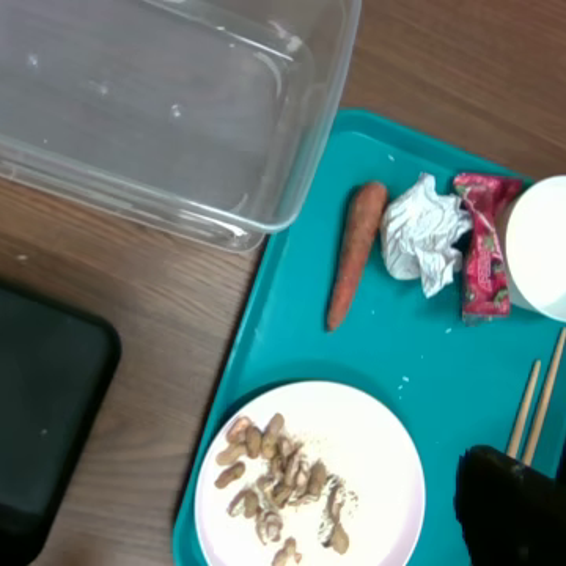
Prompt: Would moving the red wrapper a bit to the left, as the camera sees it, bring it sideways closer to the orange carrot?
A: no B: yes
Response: B

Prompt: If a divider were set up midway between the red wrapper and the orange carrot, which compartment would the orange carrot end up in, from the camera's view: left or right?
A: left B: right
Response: A

